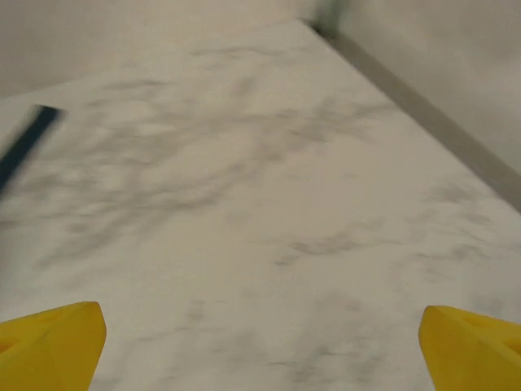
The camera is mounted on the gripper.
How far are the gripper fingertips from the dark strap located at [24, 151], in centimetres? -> 35.5 cm
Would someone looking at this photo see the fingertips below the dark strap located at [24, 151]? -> yes
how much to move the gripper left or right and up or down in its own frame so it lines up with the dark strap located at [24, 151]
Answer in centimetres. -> left 25.1 cm / down 2.2 cm
